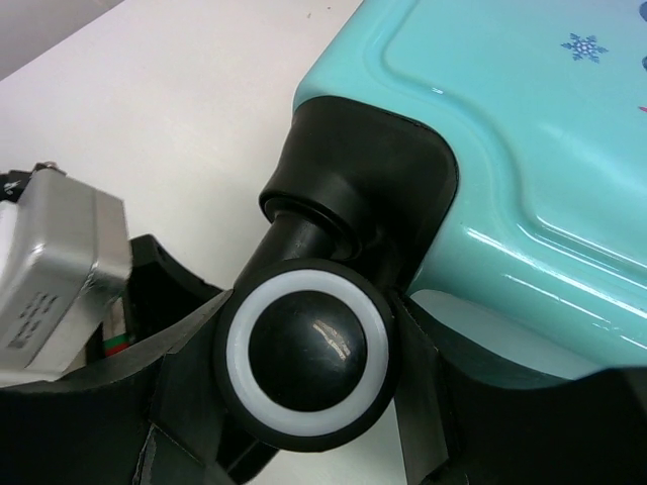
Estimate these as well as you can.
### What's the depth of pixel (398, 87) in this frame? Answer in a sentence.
In camera coordinates, pixel (398, 87) has a depth of 6.0 in.

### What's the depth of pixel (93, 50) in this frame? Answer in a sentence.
In camera coordinates, pixel (93, 50) has a depth of 19.6 in.

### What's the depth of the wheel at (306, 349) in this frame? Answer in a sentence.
In camera coordinates, the wheel at (306, 349) has a depth of 4.5 in.

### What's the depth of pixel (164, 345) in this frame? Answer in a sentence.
In camera coordinates, pixel (164, 345) has a depth of 3.6 in.

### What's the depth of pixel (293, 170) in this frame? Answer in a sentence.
In camera coordinates, pixel (293, 170) has a depth of 5.5 in.

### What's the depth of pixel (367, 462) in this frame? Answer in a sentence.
In camera coordinates, pixel (367, 462) has a depth of 11.5 in.

